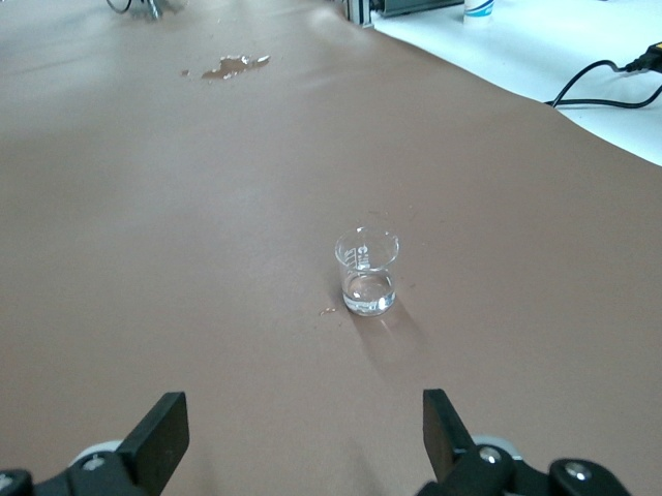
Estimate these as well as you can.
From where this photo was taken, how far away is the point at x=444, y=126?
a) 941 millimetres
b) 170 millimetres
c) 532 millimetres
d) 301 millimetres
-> c
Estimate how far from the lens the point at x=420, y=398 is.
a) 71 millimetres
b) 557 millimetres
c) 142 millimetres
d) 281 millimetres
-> d
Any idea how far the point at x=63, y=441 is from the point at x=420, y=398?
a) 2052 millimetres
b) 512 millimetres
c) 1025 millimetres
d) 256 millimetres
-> d
